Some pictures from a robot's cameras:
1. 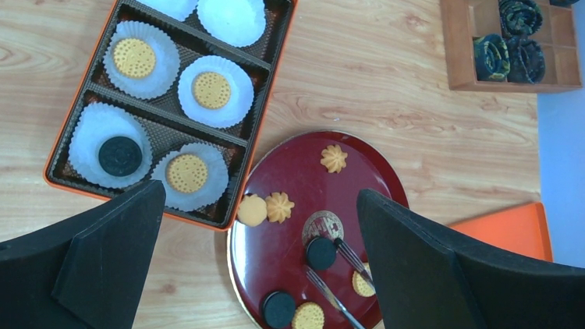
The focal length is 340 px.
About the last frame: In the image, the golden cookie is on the left.
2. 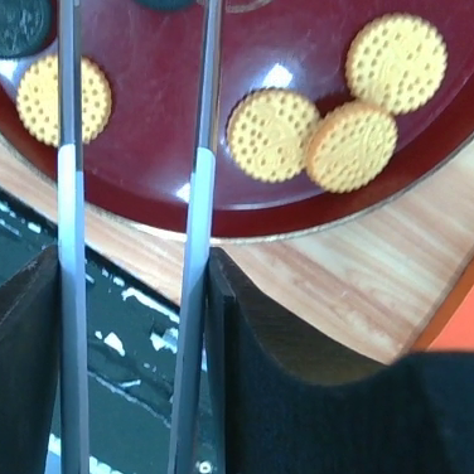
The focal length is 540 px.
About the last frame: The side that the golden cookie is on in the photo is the right.
